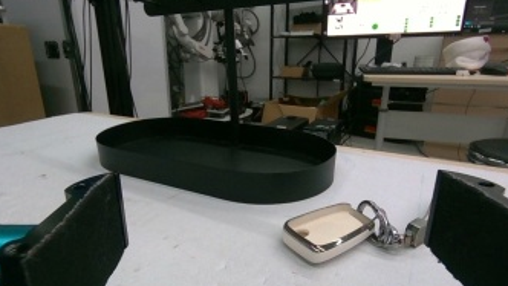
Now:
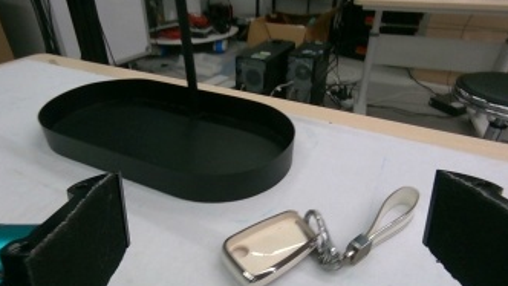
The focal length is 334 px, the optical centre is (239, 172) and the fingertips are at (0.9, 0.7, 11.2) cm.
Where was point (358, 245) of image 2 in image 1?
[417, 225]
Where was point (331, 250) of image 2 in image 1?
[390, 230]
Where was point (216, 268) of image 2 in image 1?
[277, 249]
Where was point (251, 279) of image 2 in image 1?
[317, 249]
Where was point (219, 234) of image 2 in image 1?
[274, 225]
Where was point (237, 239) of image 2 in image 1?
[297, 222]
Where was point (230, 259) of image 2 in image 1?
[293, 234]
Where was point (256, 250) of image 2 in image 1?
[316, 232]
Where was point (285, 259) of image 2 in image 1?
[348, 235]
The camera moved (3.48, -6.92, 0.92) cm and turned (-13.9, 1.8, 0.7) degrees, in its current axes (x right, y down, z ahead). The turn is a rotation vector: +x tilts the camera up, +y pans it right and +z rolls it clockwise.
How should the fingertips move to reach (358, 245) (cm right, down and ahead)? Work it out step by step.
Same point in image 1: (417, 225)
Lens distortion: small
With the camera's turn undone = (417, 225) rotated by (13.9, -1.8, -0.7) degrees = (403, 141)
Parallax in y = 141 - 245 = -104 px
Pixels from centre = 141 - 172 = -31 px
Depth = (focal length · move down - pixels from centre · move ahead) / parallax = (334 · (-6.92) - (-31) · 0.92) / (-104) = (-2311.28 - (-28.52)) / (-104) = -2282.76 / (-104) = 21.9 cm
Right of the camera = (x - centre x) · depth / focal length = (358 - 239) · 21.9 / 334 = 7.8 cm
Down from the camera = (y - centre y) · depth / focal length = (245 - 172) · 21.9 / 334 = 4.8 cm
From the fingertips = (right, down, depth) - fingertips = (7.8, 4.8, 21.9) - (0.9, 0.7, 11.2) = (6.9, 4.1, 10.7) cm
Is that point where the fingertips would close? no
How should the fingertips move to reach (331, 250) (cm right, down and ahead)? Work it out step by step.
Same point in image 1: (390, 230)
Lens distortion: small
With the camera's turn undone = (390, 230) rotated by (13.9, -1.8, -0.7) degrees = (376, 146)
Parallax in y = 146 - 250 = -104 px
Pixels from centre = 146 - 172 = -26 px
Depth = (focal length · move down - pixels from centre · move ahead) / parallax = (334 · (-6.92) - (-26) · 0.92) / (-104) = (-2311.28 - (-23.92)) / (-104) = -2287.36 / (-104) = 22.0 cm
Right of the camera = (x - centre x) · depth / focal length = (331 - 239) · 22.0 / 334 = 6.1 cm
Down from the camera = (y - centre y) · depth / focal length = (250 - 172) · 22.0 / 334 = 5.1 cm
From the fingertips = (right, down, depth) - fingertips = (6.1, 5.1, 22.0) - (0.9, 0.7, 11.2) = (5.2, 4.4, 10.8) cm
Is that point where the fingertips would close? no
